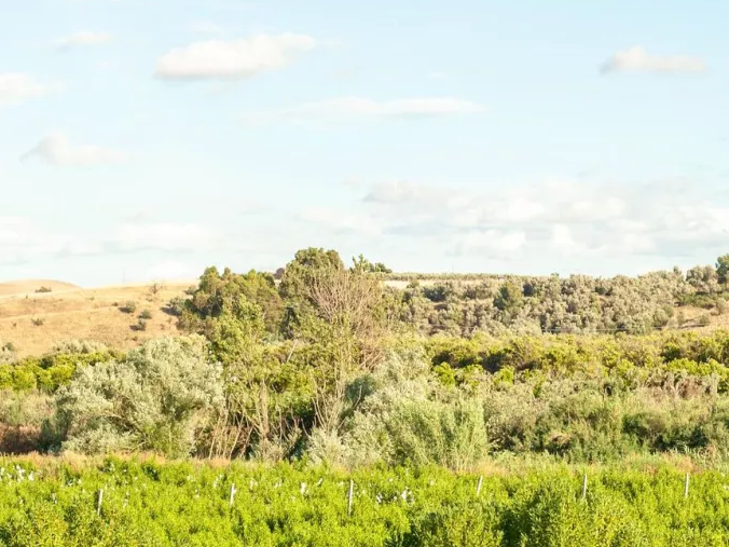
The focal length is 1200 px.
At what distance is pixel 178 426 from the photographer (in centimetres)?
3137

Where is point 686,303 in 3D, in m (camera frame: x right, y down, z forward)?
(20.18, 1.91, 74.50)

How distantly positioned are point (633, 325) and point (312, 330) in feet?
87.2

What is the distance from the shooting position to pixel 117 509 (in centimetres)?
1705

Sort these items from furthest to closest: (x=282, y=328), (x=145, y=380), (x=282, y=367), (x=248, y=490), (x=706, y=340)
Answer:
(x=282, y=328)
(x=706, y=340)
(x=282, y=367)
(x=145, y=380)
(x=248, y=490)

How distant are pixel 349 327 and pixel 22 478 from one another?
26.9 metres

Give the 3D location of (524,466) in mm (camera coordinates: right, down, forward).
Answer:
(3440, 4107, 25900)

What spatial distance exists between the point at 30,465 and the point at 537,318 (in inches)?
2015

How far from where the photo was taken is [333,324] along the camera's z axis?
52.0m

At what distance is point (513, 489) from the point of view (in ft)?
71.6

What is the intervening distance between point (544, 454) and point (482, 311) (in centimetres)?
4834

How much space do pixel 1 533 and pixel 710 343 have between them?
32413 millimetres

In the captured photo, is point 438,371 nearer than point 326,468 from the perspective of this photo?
No

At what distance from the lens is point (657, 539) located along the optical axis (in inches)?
567

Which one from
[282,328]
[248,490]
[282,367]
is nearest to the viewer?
[248,490]

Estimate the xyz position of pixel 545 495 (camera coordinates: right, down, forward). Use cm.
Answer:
(198, 241, 1321)

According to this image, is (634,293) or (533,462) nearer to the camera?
(533,462)

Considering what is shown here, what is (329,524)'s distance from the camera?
817 inches

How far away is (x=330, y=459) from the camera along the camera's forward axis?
92.6 feet

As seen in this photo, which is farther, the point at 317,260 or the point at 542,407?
the point at 317,260

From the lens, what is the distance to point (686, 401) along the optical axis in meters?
32.3

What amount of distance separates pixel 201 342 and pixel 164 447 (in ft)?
27.6

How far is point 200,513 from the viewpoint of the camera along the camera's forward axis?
21.4 metres
